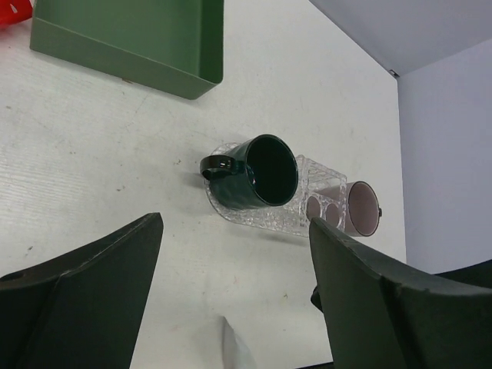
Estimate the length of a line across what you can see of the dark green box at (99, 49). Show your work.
True size ≈ 20.6 cm
Endpoints: (32, 49), (222, 49)
Size in the image = 222 − 32 = 190 px
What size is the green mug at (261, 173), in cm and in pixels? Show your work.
True size ≈ 11.6 cm
Endpoints: (212, 194), (295, 160)
Size in the image = √((295 − 212)² + (194 − 160)²) = 90 px
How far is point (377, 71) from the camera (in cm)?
79.1
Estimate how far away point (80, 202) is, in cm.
30.8
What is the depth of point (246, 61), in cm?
48.9
